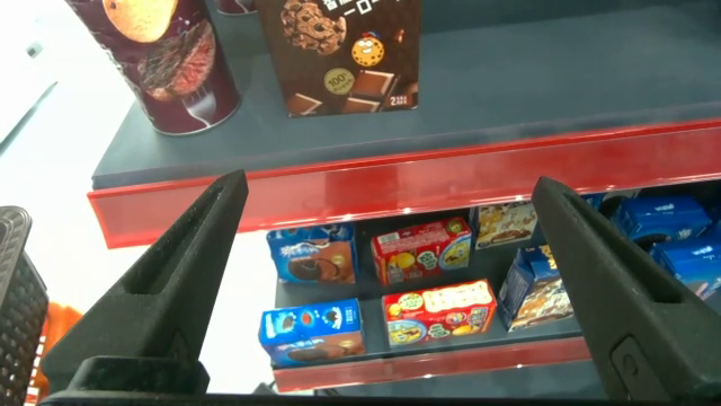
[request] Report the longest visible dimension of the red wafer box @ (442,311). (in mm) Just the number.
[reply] 140
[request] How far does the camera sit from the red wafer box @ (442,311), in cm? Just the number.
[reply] 46.1
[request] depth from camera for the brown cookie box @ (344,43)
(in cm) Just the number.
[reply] 20.7
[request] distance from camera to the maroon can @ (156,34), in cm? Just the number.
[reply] 20.1
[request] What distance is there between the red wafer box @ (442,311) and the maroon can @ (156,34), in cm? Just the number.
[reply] 40.6
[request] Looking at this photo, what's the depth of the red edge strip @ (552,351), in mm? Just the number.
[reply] 522
